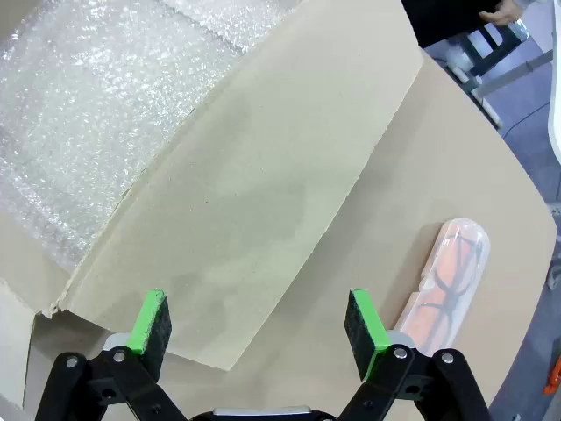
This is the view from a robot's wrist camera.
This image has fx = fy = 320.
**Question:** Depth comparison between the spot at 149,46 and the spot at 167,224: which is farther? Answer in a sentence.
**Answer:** Of the spot at 149,46 and the spot at 167,224, the more remote from the camera is the spot at 149,46.

